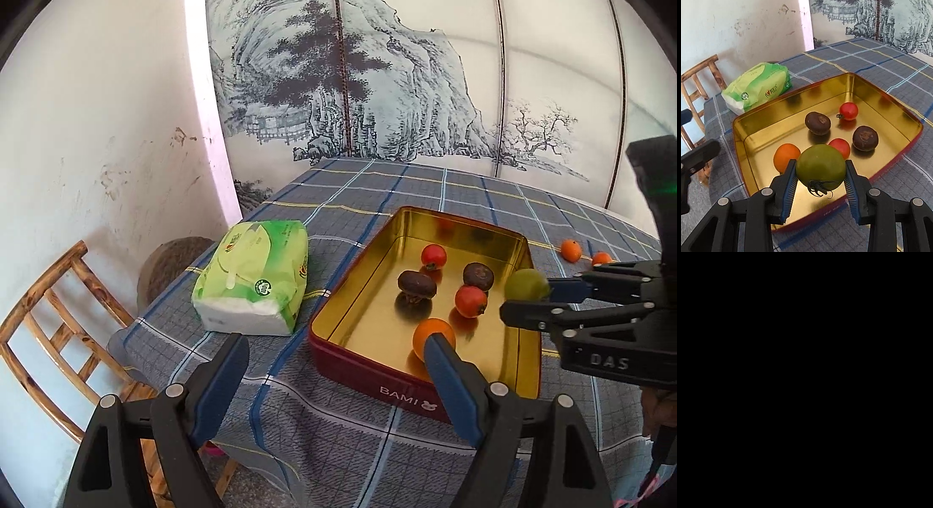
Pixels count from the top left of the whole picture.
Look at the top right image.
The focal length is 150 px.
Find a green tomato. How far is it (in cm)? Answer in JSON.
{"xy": [820, 166], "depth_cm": 10.0}
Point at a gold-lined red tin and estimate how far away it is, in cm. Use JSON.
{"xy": [868, 86], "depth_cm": 25.6}
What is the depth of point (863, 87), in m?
0.269
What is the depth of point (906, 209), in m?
0.065
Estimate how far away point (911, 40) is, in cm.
51.7
